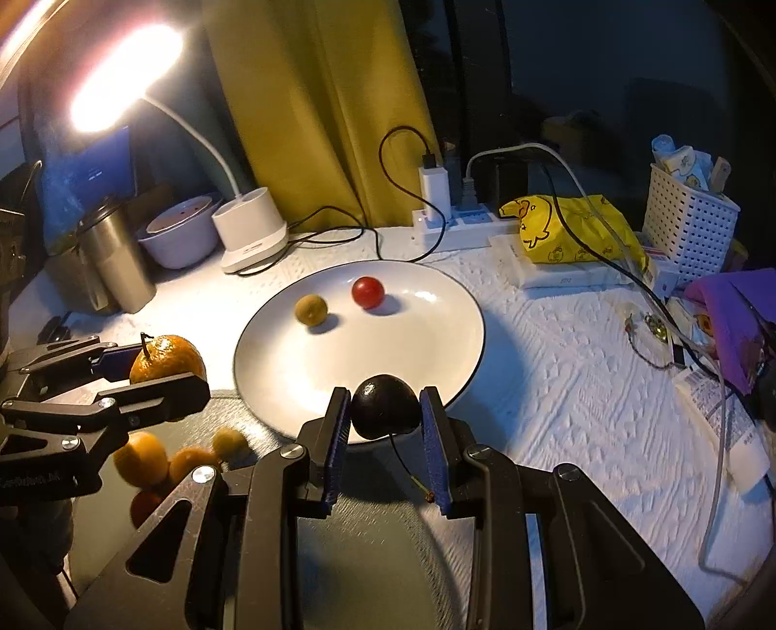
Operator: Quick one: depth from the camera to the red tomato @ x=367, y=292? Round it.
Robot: About 24 cm.
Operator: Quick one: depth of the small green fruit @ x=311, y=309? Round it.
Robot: About 24 cm.
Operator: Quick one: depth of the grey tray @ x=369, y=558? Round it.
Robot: About 11 cm.
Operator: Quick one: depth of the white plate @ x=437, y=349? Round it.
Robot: About 21 cm.
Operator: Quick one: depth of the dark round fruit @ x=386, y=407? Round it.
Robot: About 11 cm.
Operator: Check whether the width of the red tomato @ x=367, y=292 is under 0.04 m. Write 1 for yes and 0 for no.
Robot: 1
